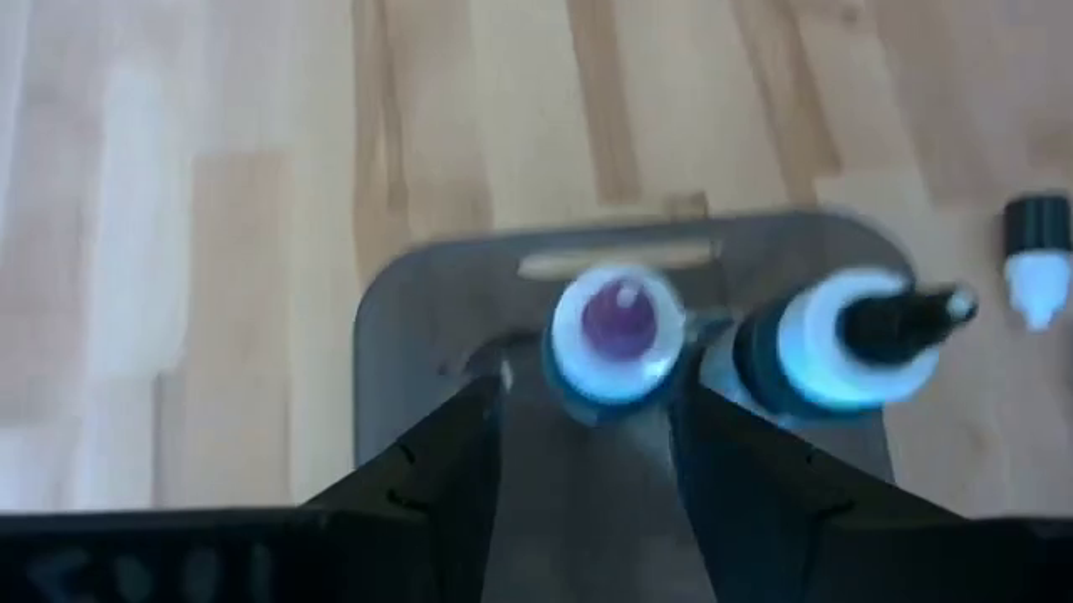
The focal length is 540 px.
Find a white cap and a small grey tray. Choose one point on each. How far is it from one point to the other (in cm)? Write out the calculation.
White cap: at (1036, 268), depth ~ 19.9 cm
Small grey tray: at (594, 536), depth ~ 20.3 cm
Difference in the image plane ~ 19.2 cm
Depth difference = 20.3 - 19.9 = 0.4 cm
Straight-line distance = sqrt(difference in the image plane**2 + depth difference**2) = sqrt(19.2**2 + 0.4**2) = 19.2 cm
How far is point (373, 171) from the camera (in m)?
0.251
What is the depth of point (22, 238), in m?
0.257
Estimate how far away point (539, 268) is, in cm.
23.1
